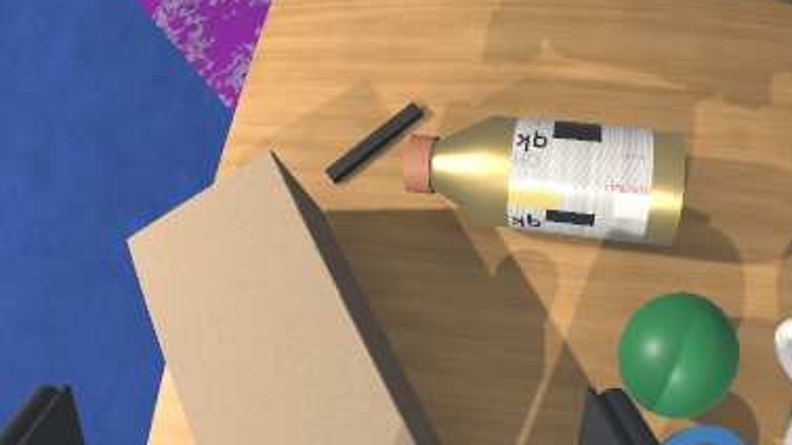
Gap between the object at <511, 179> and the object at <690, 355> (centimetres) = 2.6
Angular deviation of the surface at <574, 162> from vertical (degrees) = 79
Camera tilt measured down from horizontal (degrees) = 64
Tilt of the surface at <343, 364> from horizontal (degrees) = 0
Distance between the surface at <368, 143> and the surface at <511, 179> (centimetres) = 10.7
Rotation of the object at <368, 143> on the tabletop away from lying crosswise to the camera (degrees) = 37
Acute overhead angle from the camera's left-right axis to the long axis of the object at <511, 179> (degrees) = 12
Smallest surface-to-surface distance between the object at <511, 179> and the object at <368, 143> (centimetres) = 3.0
